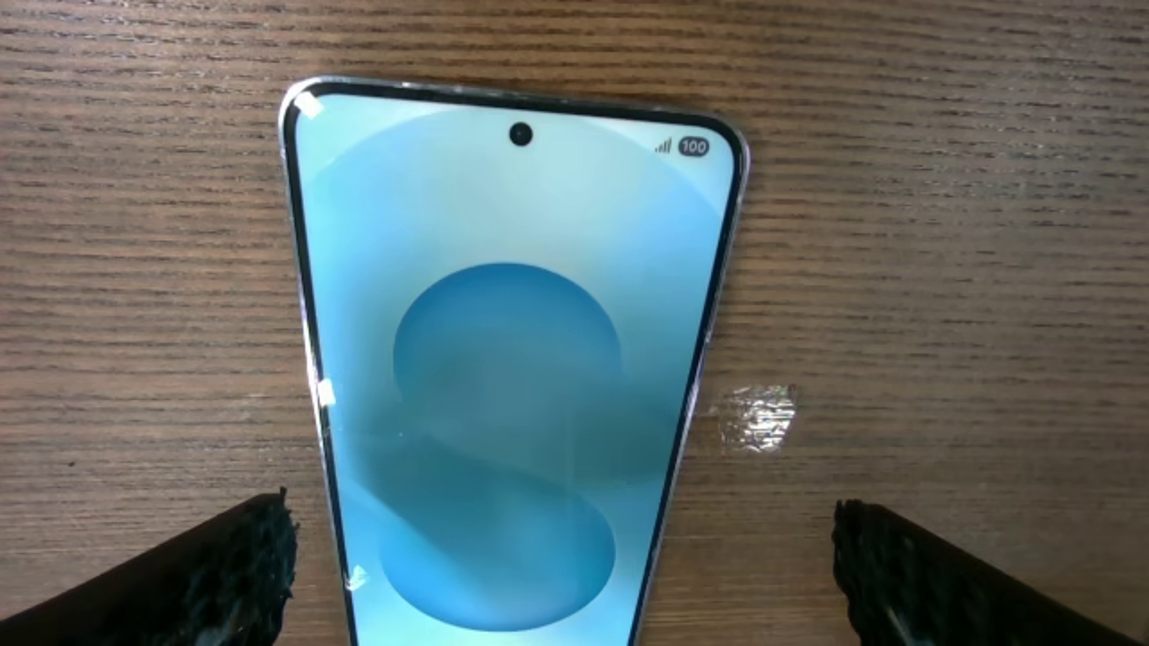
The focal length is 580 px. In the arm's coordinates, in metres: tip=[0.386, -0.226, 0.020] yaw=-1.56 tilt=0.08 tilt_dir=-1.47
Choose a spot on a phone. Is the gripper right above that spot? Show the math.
Phone: at (512, 218)
Spot straight below the gripper: (562, 444)
Error right in the picture: about -0.009 m
Error up in the picture: about 0.046 m
Picture right, in the arm's axes = (cos(yaw), sin(yaw)) = (cos(-1.56), sin(-1.56)) = (0.011, -1.000)
Picture up, in the arm's axes = (-sin(yaw), cos(yaw)) = (1.000, 0.011)
Move = error right * picture right + error up * picture up = -0.009 * (0.011, -1.000) + 0.046 * (1.000, 0.011) = (0.046, 0.010) m
New position = tip + move = (0.386, -0.226) + (0.046, 0.010) = (0.432, -0.216) m
Distance to move = sqrt(0.046^2 + 0.010^2) = 0.047 m
Lined up (within 0.02 m)? 0.047 >= 0.02, so no
